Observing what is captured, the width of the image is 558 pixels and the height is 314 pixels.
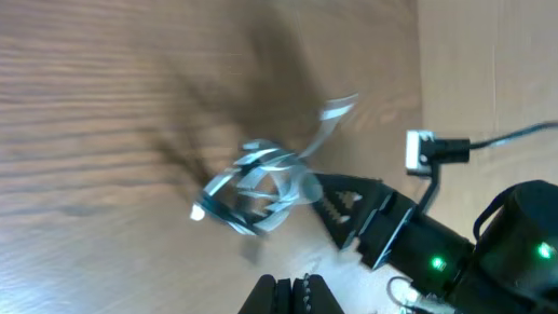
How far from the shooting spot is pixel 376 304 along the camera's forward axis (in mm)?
705

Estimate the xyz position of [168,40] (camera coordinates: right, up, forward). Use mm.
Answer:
(-102, 108, 333)

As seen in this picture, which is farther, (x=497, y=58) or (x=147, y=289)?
(x=497, y=58)

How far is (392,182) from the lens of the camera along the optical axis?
2.497 feet

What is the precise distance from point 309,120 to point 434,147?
0.756 ft

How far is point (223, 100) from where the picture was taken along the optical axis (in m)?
0.385

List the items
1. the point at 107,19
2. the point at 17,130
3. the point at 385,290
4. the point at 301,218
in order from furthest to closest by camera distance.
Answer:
the point at 385,290 > the point at 301,218 > the point at 107,19 > the point at 17,130

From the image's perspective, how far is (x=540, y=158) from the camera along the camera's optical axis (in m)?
0.762

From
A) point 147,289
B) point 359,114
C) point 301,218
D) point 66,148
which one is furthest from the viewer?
point 359,114

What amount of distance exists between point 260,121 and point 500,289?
11.68 inches

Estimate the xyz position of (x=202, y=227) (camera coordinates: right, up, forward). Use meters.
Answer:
(-0.079, -0.073, 0.363)

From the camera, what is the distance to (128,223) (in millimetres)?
303

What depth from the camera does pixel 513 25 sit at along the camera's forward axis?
74.9cm

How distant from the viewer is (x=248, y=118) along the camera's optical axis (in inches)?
16.31

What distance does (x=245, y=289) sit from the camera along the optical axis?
0.413m

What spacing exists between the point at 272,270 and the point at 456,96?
2.188 feet

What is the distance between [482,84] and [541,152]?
20.0 cm

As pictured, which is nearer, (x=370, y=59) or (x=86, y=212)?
(x=86, y=212)

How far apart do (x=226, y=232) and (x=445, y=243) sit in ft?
0.733

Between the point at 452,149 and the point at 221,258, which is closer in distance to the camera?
the point at 452,149

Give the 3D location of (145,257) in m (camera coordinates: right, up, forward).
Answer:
(-0.120, -0.090, 0.315)

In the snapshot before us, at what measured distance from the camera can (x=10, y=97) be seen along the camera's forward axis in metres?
0.240

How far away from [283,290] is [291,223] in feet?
1.323
